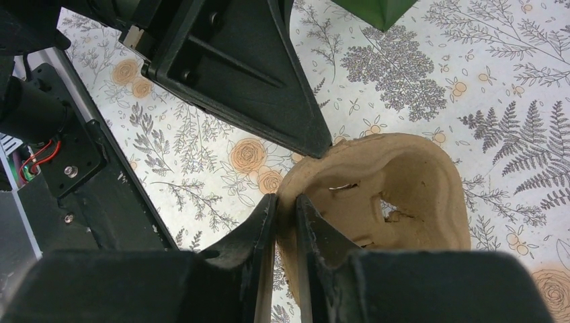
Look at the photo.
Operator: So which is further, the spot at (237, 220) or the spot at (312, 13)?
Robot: The spot at (312, 13) is further away.
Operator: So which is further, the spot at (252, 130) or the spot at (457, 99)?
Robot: The spot at (457, 99) is further away.
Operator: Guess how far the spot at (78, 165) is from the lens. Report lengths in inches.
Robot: Approximately 13.3 inches.
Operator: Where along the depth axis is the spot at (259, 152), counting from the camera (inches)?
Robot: I'd say 12.2 inches.
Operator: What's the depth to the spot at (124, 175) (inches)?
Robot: 13.1 inches from the camera.
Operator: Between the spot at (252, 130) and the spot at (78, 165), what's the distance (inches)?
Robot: It's about 11.5 inches.
